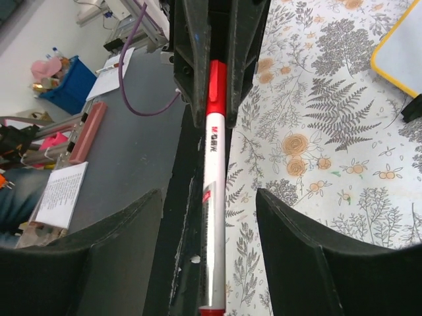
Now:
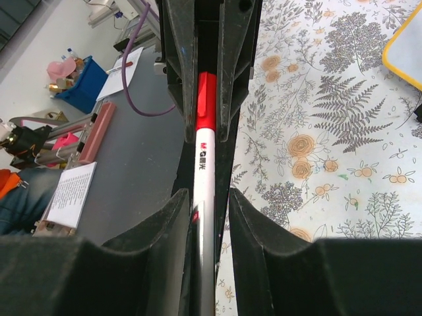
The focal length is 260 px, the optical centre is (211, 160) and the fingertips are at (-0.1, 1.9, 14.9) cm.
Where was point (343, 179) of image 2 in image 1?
[336, 176]
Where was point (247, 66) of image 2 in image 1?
[254, 59]
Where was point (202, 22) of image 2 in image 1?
[212, 13]
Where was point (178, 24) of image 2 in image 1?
[192, 12]
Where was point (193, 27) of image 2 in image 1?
[207, 16]
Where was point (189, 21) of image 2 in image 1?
[203, 9]
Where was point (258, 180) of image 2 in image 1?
[253, 177]
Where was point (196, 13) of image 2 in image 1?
[209, 3]
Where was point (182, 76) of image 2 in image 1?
[195, 62]
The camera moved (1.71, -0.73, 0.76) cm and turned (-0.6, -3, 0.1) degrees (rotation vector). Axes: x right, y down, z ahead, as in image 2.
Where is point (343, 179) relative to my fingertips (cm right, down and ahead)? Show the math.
In image 1: (336, 176)
Lens distortion: small
Without the rotation = (336, 176) rotated by (0.6, 3, -0.1) degrees = (353, 173)
Disparity in x = 353 - 343 = 10 px
Pixels from centre = 353 - 211 = 142 px
Depth = (focal length · move right - pixels from centre · move ahead) / disparity = (260 · 1.71 - 142 · 0.76) / 10 = (444.6 - 107.92) / 10 = 336.68 / 10 = 33.7 cm
Right of the camera ≈ 17.3 cm
Down from the camera ≈ 2.4 cm
Offset = (right, down, depth) - fingertips = (17.3, 2.4, 33.7) - (-0.1, 1.9, 14.9) = (17.4, 0.5, 18.8) cm
Between the fingers? no
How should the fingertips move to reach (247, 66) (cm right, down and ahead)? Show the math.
In image 1: (254, 59)
Lens distortion: small
Without the rotation = (254, 59) rotated by (0.6, 3, -0.1) degrees = (268, 55)
Disparity in x = 268 - 247 = 21 px
Pixels from centre = 268 - 211 = 57 px
Depth = (focal length · move right - pixels from centre · move ahead) / disparity = (260 · 1.71 - 57 · 0.76) / 21 = (444.6 - 43.32) / 21 = 401.28 / 21 = 19.1 cm
Right of the camera = (x - centre x) · depth / focal length = (247 - 211) · 19.1 / 260 = 2.6 cm
Down from the camera = (y - centre y) · depth / focal length = (66 - 160) · 19.1 / 260 = -6.9 cm
Offset = (right, down, depth) - fingertips = (2.6, -6.9, 19.1) - (-0.1, 1.9, 14.9) = (2.7, -8.8, 4.2) cm
Between the fingers? no
